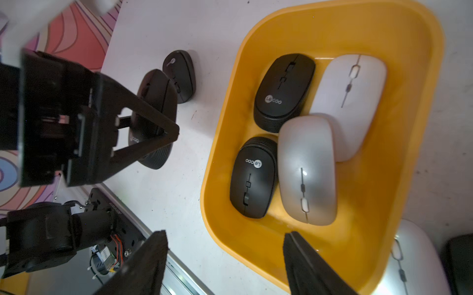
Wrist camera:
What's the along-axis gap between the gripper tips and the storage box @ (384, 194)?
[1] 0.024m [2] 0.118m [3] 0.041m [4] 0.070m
[3]
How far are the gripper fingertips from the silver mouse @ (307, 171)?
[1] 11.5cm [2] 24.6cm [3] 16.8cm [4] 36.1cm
[1]
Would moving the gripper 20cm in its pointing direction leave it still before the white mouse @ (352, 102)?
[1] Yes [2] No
[2]
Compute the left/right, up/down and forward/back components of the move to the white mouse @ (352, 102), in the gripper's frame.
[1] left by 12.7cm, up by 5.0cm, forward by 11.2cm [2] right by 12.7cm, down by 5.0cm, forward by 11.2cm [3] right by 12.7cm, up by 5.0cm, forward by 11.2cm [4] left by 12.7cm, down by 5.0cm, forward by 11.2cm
[3]
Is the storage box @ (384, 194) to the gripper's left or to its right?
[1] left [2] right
[2]
